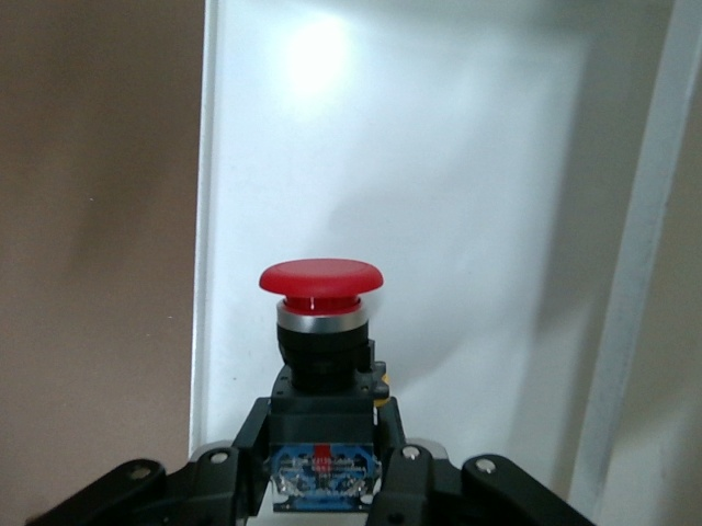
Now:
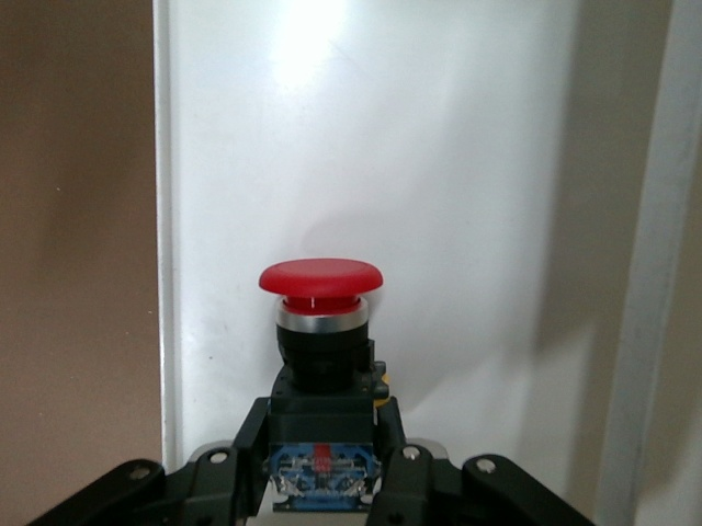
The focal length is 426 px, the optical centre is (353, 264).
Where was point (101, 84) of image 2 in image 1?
[135, 103]
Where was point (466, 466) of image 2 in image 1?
on the gripper
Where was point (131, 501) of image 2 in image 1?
on the gripper
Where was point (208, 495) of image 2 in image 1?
on the gripper
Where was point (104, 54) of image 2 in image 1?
[140, 75]
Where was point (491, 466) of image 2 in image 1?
on the gripper
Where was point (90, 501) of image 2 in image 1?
on the gripper
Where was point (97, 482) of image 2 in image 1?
on the gripper
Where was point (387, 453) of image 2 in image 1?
on the gripper
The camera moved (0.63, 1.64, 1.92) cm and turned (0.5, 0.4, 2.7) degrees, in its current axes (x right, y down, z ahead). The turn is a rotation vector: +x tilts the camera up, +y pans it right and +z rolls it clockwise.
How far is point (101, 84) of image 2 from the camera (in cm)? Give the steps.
In image 1: (135, 103)
Lens distortion: small
Corrected for the turn = (135, 103) rotated by (-0.5, -0.4, -2.7) degrees = (125, 117)
Parallax in y = 117 − 84 = 33 px
Pixels from centre = 117 − 264 = -147 px
Depth = (focal length × move down − pixels from centre × move ahead) / parallax = (426 × 1.64 − (-147) × 1.92) / 33 = (698.64 − (-282.24)) / 33 = 980.88 / 33 = 29.7 cm
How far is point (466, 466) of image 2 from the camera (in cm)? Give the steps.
In image 1: it moves with the camera, so can't triangulate
Estimated depth ≈ 10.9 cm
